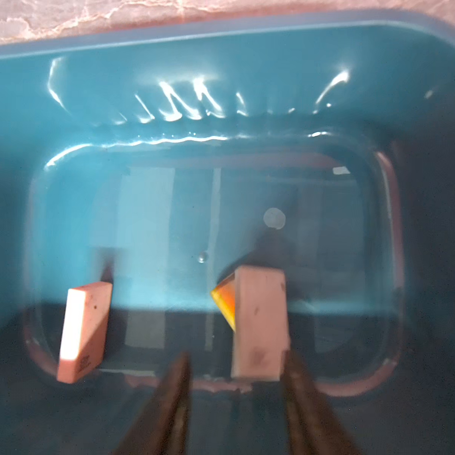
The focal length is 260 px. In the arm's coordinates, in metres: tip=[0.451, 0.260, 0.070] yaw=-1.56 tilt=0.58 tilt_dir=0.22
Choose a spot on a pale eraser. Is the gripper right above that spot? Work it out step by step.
Pale eraser: pixel (265, 357)
Going straight down, the gripper lands at: (243, 350)
Offset right in the image ≈ 0.010 m
Offset up in the image ≈ -0.002 m
Image right, in the arm's axes = (cos(yaw), sin(yaw)) = (cos(-1.56), sin(-1.56)) = (0.011, -1.000)
Image up, in the arm's axes = (-sin(yaw), cos(yaw)) = (1.000, 0.011)
Move = offset right × image right + offset up × image up = 0.010 × (0.011, -1.000) + (-0.002) × (1.000, 0.011) = (-0.002, -0.010) m
Goal = tip + move = (0.451, 0.260) + (-0.002, -0.010) = (0.449, 0.250) m
Distance to move = √((-0.002)² + (-0.010)²) = 0.010 m
Lined up (within 0.02 m)? 0.010 < 0.02, so yes
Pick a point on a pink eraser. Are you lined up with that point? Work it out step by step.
Pink eraser: pixel (88, 299)
Going straight down, the gripper lands at: (243, 350)
Offset right in the image ≈ -0.084 m
Offset up in the image ≈ 0.016 m
Image right, in the arm's axes = (cos(yaw), sin(yaw)) = (cos(-1.56), sin(-1.56)) = (0.011, -1.000)
Image up, in the arm's axes = (-sin(yaw), cos(yaw)) = (1.000, 0.011)
Move = offset right × image right + offset up × image up = -0.084 × (0.011, -1.000) + 0.016 × (1.000, 0.011) = (0.015, 0.084) m
Goal = tip + move = (0.451, 0.260) + (0.015, 0.084) = (0.466, 0.344) m
Distance to move = √(0.015² + 0.084²) = 0.085 m
Lined up (within 0.02 m)? 0.085 ≥ 0.02, so no
